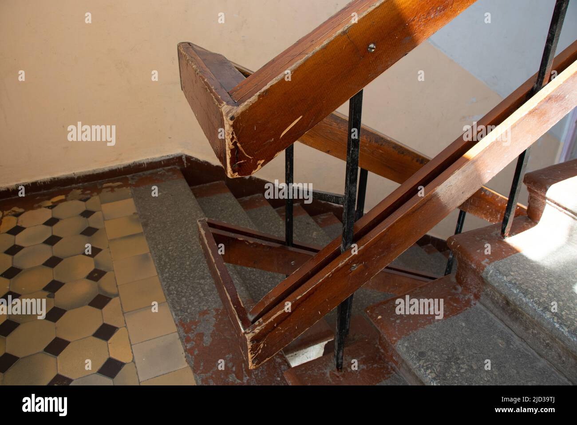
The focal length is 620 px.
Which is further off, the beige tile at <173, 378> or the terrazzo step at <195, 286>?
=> the terrazzo step
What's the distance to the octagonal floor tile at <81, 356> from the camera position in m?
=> 1.93 meters
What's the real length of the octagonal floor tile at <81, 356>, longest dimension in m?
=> 0.17 meters
